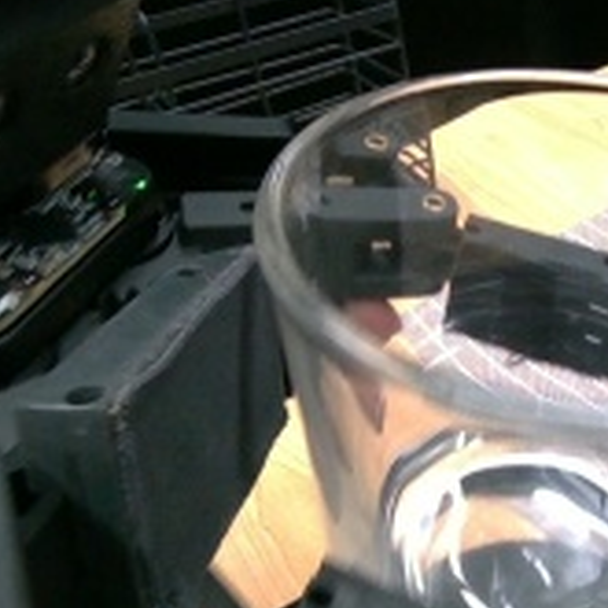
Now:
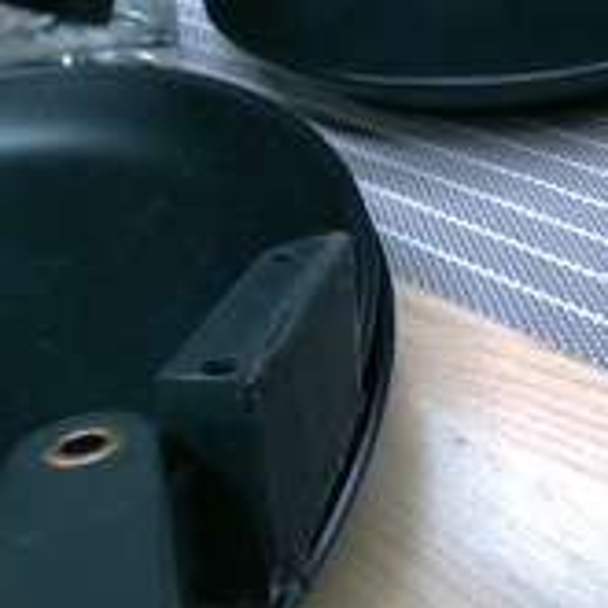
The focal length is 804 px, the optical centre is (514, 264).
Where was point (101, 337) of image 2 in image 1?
out of view
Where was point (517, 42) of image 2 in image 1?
out of view
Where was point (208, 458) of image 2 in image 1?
on the gripper
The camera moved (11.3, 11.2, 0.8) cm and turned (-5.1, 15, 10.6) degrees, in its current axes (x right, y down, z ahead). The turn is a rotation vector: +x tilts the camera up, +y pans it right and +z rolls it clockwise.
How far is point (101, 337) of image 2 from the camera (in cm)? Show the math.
Same point in image 1: out of view, so can't triangulate
Depth ≈ 16.7 cm
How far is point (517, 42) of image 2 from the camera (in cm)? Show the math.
Same point in image 1: out of view, so can't triangulate
Depth ≈ 27.4 cm
